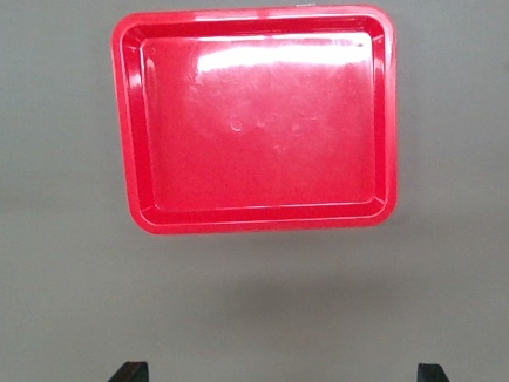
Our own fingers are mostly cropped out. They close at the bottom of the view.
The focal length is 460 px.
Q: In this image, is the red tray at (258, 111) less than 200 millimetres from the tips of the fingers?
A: No
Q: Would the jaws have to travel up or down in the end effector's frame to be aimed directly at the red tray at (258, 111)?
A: Up
